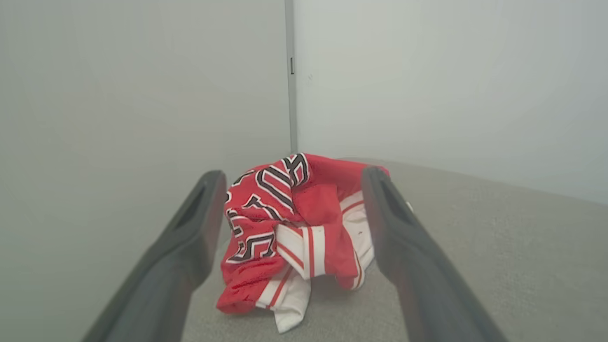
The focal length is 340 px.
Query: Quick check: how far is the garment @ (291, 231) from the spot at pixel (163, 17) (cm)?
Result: About 34.5 cm
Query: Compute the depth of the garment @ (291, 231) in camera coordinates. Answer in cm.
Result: About 30.2 cm
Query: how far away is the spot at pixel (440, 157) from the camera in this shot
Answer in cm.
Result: About 68.7 cm
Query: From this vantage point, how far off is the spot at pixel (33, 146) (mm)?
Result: About 354 mm
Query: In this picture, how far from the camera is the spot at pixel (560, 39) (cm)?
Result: About 50.9 cm
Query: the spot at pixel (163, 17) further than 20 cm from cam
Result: Yep
